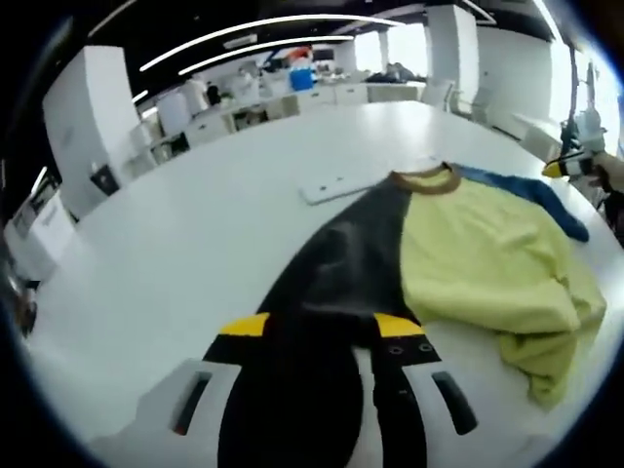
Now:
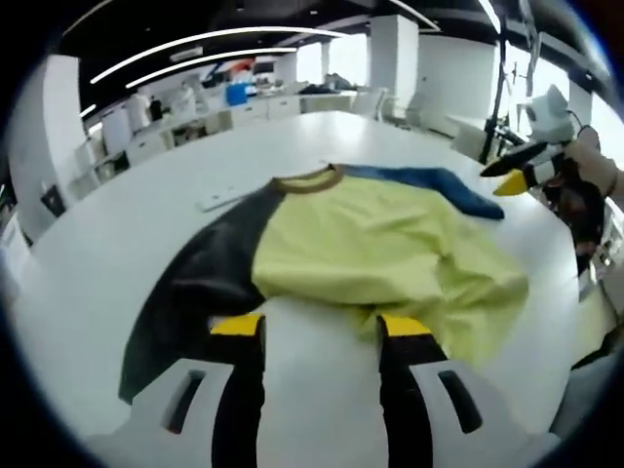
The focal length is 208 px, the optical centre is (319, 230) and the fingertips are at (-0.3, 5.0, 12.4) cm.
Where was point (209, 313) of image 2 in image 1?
[351, 343]
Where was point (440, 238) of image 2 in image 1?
[555, 260]
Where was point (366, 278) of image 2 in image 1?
[529, 306]
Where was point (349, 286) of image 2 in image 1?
[513, 314]
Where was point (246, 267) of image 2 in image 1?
[393, 285]
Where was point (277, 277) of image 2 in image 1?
[436, 300]
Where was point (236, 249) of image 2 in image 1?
[372, 258]
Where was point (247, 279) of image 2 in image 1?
[398, 301]
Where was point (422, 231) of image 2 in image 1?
[543, 251]
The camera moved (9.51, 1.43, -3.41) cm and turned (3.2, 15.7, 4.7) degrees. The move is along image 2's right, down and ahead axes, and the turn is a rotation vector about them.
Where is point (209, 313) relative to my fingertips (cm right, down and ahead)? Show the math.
In image 1: (351, 343)
Lens distortion: too large to triangulate
Depth ≈ 15.8 cm
Right of the camera ≈ -10.0 cm
Down from the camera ≈ 7.6 cm
From the fingertips = (right, down, depth) - fingertips = (-10.0, 7.6, 15.8) - (-0.3, 5.0, 12.4) = (-9.7, 2.6, 3.4) cm
Would closing now pinch that exact spot? no
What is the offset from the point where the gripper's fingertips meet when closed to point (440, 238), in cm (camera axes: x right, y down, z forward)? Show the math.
In image 1: (555, 260)
Lens distortion: too large to triangulate
Depth ≈ 22.3 cm
Right of the camera ≈ 14.7 cm
Down from the camera ≈ 1.0 cm
From the fingertips = (right, down, depth) - fingertips = (14.7, 1.0, 22.3) - (-0.3, 5.0, 12.4) = (15.0, -4.0, 9.9) cm
Would closing now pinch that exact spot? no
